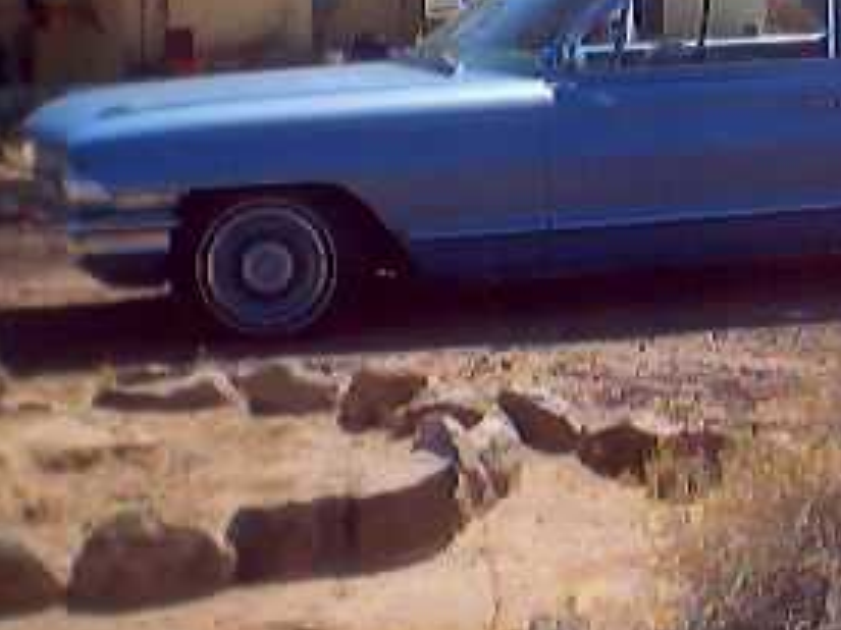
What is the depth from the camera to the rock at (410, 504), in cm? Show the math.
Opposite edges: (415, 453), (415, 562)
Physical size across the view ≈ 25.9 cm
Apparent size = 562 − 453 = 109 px
Focal length ≈ 2430 px
Depth = focal length × physical size / apparent size = 2430 × 25.9 / 109 = 577.4 cm
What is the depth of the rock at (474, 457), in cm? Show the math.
Opposite edges: (414, 448), (522, 448)
Physical size across the view ≈ 28.3 cm
Apparent size = 522 − 414 = 108 px
Depth = focal length × physical size / apparent size = 2430 × 28.3 / 108 = 636.8 cm
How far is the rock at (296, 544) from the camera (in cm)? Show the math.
Opposite edges: (227, 542), (351, 531)
Physical size across the view ≈ 28.7 cm
Apparent size = √((351 − 227)² + (542 − 531)²) = 124 px
Depth = focal length × physical size / apparent size = 2430 × 28.7 / 124 = 562.4 cm
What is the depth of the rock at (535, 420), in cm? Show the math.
Opposite edges: (496, 397), (581, 440)
Physical size across the view ≈ 27.4 cm
Apparent size = √((581 − 496)² + (440 − 397)²) = 95 px
Depth = focal length × physical size / apparent size = 2430 × 27.4 / 95 = 700.9 cm
